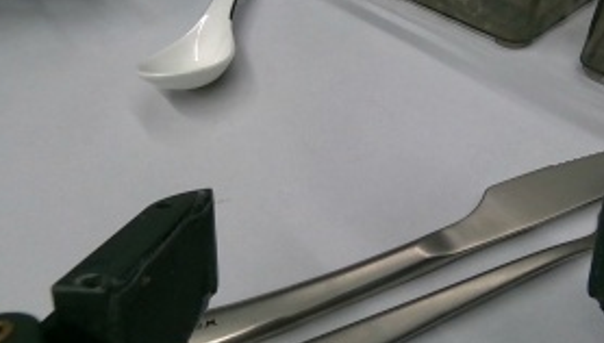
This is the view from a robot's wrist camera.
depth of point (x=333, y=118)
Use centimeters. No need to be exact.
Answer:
Maybe 21 centimeters.
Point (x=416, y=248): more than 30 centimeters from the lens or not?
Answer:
no
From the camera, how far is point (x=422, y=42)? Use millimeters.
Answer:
Point (x=422, y=42) sits about 235 millimeters away.
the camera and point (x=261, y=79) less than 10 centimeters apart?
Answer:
no
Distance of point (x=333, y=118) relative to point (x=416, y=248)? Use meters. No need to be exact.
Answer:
Approximately 0.08 meters.
